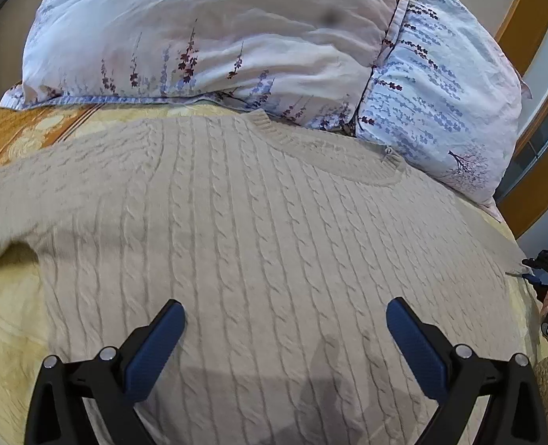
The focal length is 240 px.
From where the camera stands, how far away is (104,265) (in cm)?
10.8

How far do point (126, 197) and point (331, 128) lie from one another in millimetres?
264

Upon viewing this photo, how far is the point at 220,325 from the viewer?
116 mm

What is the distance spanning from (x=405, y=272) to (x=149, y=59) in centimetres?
33.1

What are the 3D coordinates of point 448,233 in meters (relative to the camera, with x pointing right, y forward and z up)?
(0.220, 0.250, -0.012)

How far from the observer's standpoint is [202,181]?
0.570ft

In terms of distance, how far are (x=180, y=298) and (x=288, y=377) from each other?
0.232ft

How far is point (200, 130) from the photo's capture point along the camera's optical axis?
0.699 ft

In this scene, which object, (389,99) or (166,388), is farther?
(389,99)

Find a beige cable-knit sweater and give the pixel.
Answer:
(272, 229)

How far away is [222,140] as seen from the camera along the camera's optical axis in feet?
0.703

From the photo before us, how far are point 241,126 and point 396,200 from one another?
0.190 m

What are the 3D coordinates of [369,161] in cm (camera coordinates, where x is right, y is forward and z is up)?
(12.2, 28.9, 8.0)

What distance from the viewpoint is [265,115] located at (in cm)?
25.7

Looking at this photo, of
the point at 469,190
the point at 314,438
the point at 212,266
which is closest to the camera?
the point at 314,438

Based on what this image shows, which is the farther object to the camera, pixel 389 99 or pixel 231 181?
pixel 389 99

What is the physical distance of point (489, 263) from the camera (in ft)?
0.803

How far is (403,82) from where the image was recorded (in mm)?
262
